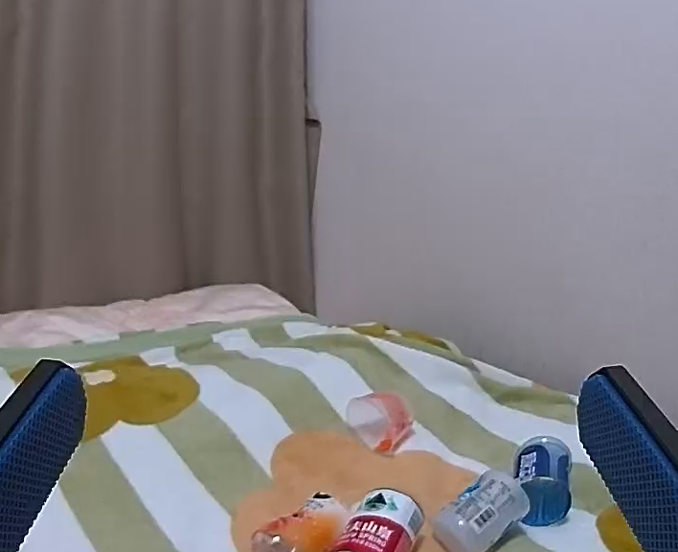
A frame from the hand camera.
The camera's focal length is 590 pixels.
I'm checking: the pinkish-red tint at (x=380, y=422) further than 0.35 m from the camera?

yes

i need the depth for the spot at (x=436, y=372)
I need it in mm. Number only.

813

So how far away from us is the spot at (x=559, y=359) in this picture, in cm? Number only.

92.0

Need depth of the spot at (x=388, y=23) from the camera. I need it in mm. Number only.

1037

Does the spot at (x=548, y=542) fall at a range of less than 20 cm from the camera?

no

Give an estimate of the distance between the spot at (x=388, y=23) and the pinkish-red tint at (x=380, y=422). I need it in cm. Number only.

73.8

